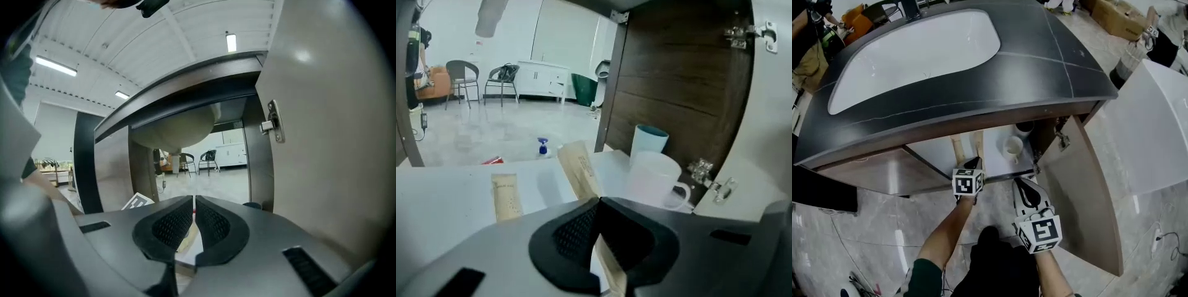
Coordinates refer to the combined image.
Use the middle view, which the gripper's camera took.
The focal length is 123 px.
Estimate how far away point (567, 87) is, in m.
2.886
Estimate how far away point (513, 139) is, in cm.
82.0
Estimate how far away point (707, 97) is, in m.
0.200
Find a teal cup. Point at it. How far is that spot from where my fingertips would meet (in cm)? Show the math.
Where the fingertips would meet: pixel (605, 193), depth ≈ 11.0 cm
Teal cup: pixel (648, 141), depth ≈ 25.9 cm
Ahead = object depth - fingertip depth = 25.9 - 11.0 = 14.9 cm
Right of the fingertips ≈ 10.6 cm
Down from the fingertips ≈ -4.4 cm
Total distance = √(ahead² + right² + down²) = √(14.9² + 10.6² + (-4.4)²) = 18.8 cm
